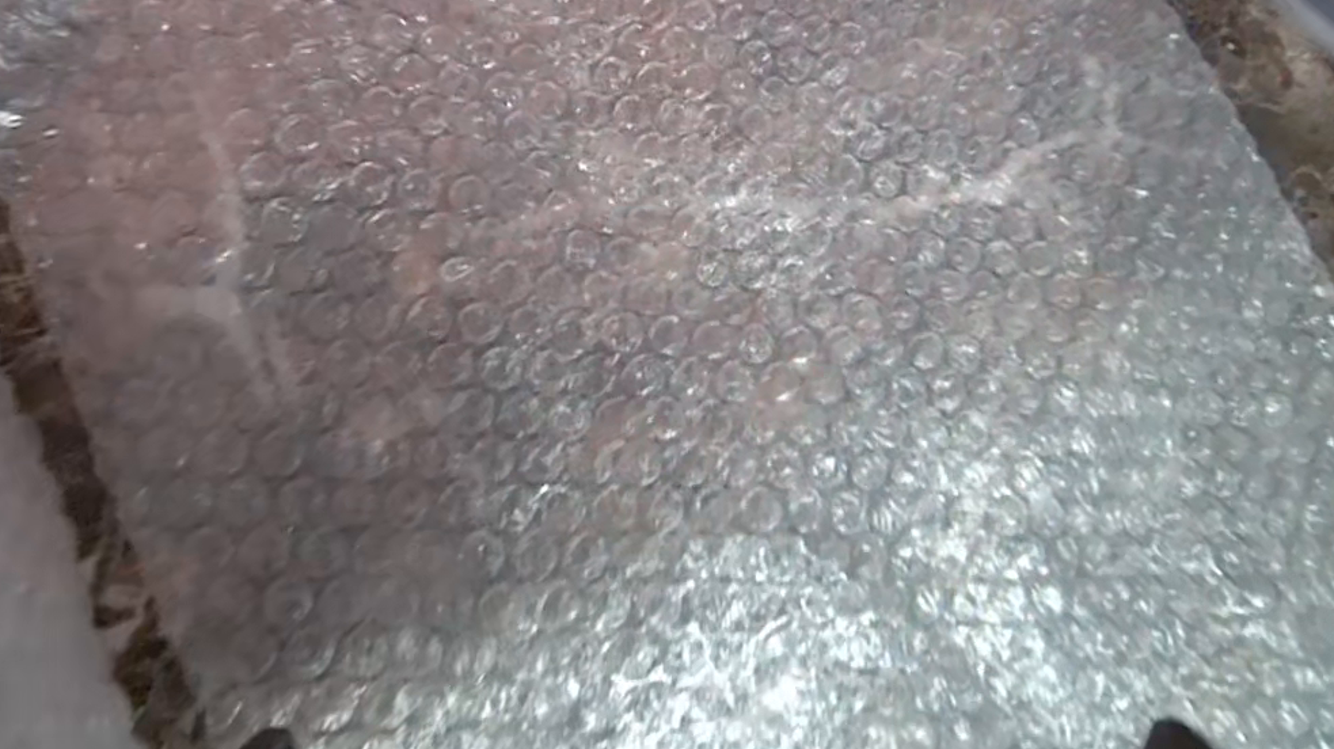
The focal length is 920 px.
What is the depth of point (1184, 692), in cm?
22.8
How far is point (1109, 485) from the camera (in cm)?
23.8
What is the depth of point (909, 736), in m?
0.21
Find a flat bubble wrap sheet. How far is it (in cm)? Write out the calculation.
Location: (700, 314)
Edges: (199, 700), (1331, 281)
Span in pixels = sqrt((1331 - 199)**2 + (700 - 281)**2) = 1207 px
Real span ~ 30.9 cm
Distance from the camera = focal length * real span / span in pixels = 920 * 30.9 / 1207 = 23.6 cm
